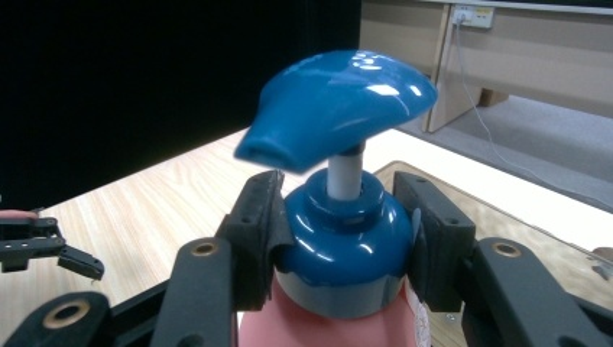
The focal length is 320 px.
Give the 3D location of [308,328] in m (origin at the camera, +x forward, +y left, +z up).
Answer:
(0.071, -0.001, -0.035)

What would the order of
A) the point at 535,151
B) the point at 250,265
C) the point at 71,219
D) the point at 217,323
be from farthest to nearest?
the point at 535,151
the point at 71,219
the point at 250,265
the point at 217,323

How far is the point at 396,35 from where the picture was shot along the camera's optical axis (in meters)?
1.74

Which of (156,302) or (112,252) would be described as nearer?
(156,302)

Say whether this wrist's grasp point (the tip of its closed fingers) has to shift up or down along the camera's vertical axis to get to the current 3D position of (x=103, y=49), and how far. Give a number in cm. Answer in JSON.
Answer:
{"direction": "up", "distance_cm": 31.6}

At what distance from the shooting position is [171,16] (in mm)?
872

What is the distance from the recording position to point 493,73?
4.757 ft

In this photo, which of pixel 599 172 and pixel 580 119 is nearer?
pixel 599 172

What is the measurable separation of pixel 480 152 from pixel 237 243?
1807 mm

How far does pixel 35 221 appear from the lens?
0.27 m

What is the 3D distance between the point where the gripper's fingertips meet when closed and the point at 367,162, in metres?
0.39

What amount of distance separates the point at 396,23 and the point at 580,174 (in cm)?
115.3

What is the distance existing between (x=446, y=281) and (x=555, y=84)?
1.63 m

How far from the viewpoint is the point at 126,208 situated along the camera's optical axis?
0.43 m

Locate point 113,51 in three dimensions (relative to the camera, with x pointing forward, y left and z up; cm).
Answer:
(79.7, 49.2, 31.2)

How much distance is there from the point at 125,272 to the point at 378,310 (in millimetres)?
361

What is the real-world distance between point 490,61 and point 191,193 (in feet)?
4.95

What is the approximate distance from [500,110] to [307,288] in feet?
7.57

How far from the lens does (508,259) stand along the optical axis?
0.199 ft

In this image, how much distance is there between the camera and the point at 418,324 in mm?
77

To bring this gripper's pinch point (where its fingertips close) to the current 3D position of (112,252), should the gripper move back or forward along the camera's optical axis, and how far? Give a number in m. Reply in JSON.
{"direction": "forward", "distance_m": 0.259}

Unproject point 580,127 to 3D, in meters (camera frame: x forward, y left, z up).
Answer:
(1.748, -1.538, 0.255)

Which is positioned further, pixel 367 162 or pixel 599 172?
pixel 599 172

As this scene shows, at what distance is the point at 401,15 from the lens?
1665mm

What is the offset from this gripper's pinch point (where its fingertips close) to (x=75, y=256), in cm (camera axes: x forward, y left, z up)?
(16.6, 21.4, -6.8)

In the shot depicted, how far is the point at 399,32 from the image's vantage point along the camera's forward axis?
171.4 centimetres

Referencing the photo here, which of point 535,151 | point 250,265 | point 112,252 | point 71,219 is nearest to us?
point 250,265
